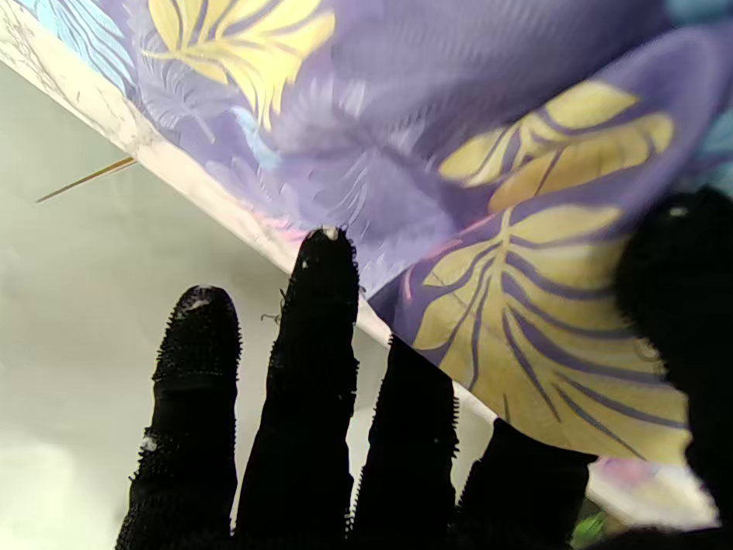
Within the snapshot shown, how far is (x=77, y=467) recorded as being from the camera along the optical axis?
0.391 m

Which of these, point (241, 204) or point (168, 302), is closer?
point (241, 204)

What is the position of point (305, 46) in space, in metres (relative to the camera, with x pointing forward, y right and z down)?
(0.153, -0.022, -0.082)

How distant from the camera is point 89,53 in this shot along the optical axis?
0.235 meters

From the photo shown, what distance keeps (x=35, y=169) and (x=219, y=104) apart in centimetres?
30.7

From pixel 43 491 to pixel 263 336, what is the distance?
9.80 inches

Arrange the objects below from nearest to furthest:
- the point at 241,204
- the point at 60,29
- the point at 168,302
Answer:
the point at 60,29 < the point at 241,204 < the point at 168,302

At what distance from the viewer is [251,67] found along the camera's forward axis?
178 mm

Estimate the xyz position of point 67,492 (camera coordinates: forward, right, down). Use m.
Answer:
(0.387, -0.274, 0.199)

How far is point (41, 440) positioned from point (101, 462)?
55 mm

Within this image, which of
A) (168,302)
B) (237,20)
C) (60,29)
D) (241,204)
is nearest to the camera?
(237,20)

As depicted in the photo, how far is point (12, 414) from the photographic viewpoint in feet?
1.199

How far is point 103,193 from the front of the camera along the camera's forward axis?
433mm

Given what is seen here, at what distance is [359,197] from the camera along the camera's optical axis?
208 millimetres

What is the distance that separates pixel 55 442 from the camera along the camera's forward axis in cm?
38.2

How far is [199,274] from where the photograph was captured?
483 mm

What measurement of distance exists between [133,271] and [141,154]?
0.155m

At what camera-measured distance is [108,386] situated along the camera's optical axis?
1.350 feet

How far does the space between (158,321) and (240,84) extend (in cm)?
33.1

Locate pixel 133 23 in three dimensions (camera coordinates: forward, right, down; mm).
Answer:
(192, -104, -113)

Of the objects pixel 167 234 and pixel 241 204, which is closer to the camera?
pixel 241 204

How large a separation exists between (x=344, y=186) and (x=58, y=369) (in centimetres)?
35.0

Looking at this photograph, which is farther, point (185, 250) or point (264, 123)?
point (185, 250)
